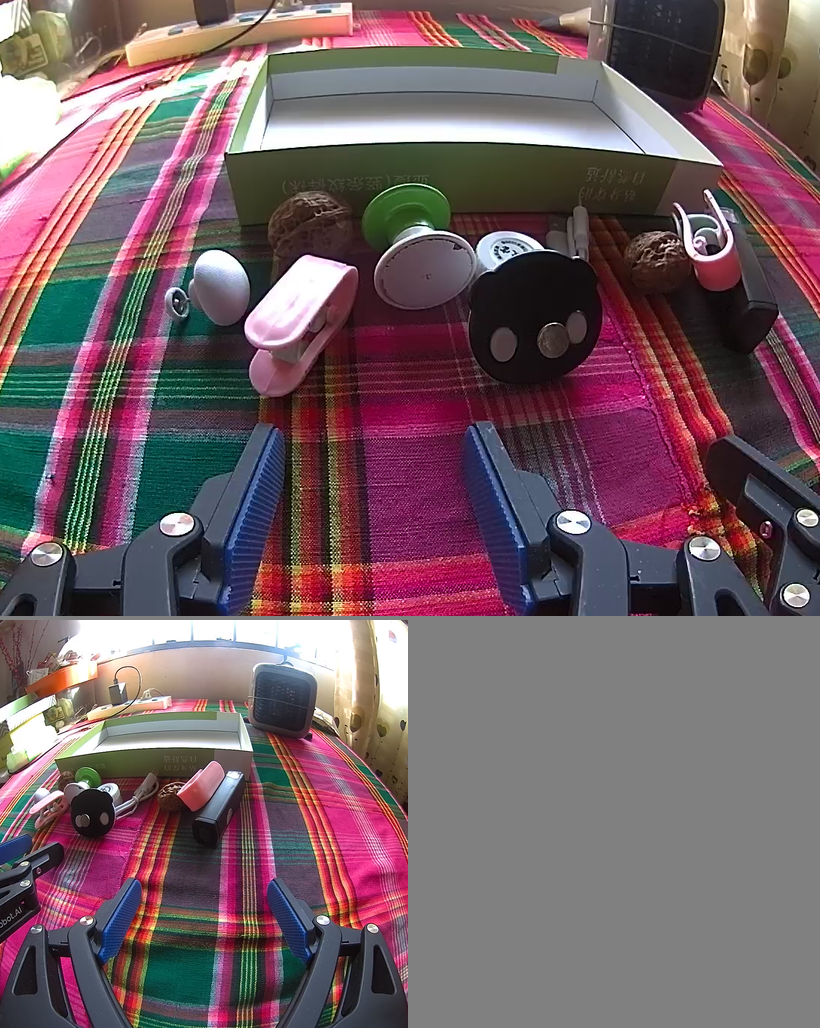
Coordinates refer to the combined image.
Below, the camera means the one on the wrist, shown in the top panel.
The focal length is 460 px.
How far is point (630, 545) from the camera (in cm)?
7.0
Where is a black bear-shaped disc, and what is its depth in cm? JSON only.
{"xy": [535, 325], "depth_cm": 13.3}
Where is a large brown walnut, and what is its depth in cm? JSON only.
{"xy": [311, 229], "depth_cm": 15.7}
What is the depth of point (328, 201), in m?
0.161
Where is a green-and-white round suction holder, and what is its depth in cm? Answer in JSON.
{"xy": [416, 252], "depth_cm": 14.0}
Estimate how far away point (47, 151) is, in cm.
26.8
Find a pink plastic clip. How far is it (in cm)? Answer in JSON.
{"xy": [296, 322], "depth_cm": 12.6}
